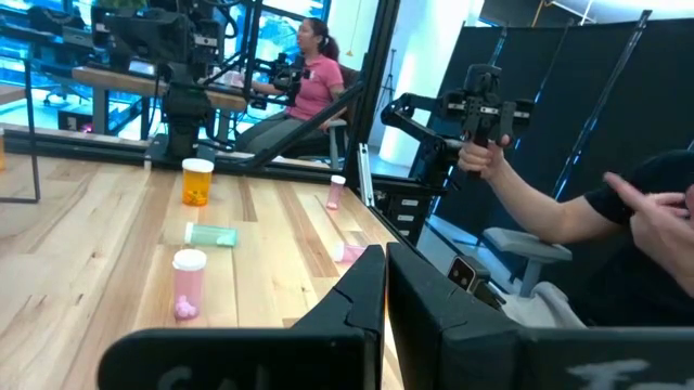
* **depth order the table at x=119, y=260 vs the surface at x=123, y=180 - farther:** The surface at x=123, y=180.
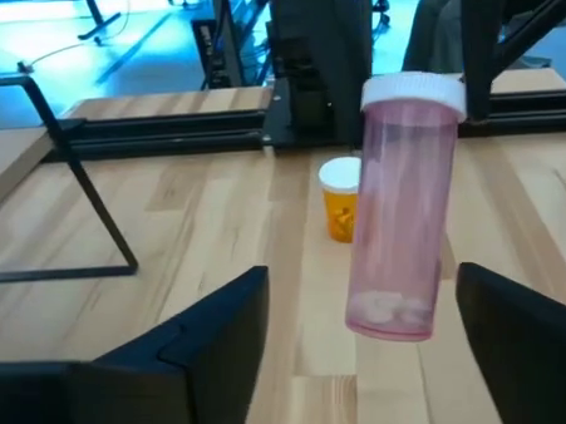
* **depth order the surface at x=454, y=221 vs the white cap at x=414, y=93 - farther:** The surface at x=454, y=221.
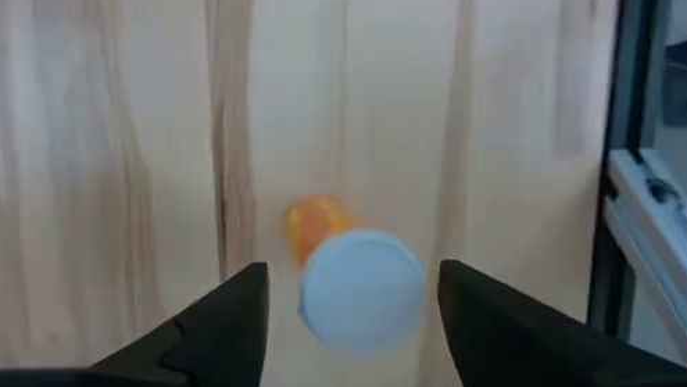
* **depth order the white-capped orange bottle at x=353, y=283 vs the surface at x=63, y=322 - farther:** The surface at x=63, y=322.
